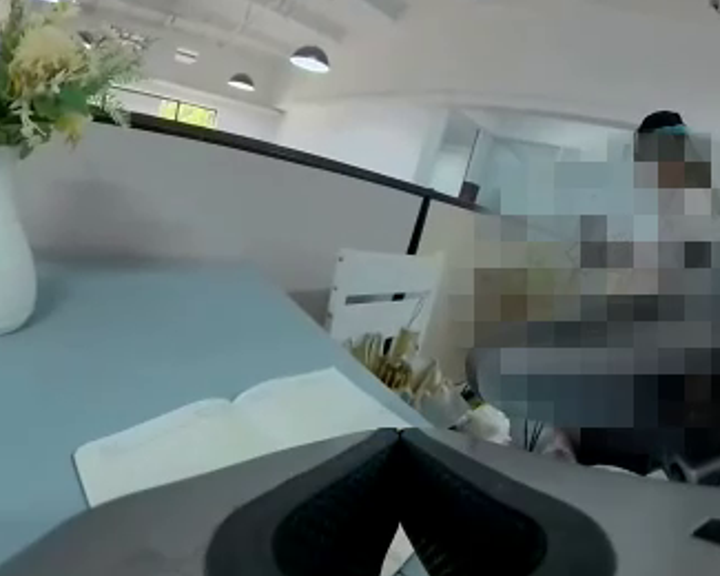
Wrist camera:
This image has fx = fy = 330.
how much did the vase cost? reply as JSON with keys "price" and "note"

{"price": null, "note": "can't tell the price from a photo"}

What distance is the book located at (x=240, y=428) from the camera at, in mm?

282 millimeters from the camera.

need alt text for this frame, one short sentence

Wrist-camera view of a gripper over a blue-grey table with an open book and flowers in a white vase.

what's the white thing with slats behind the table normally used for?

It looks like a chair, which is normally used for sitting on.

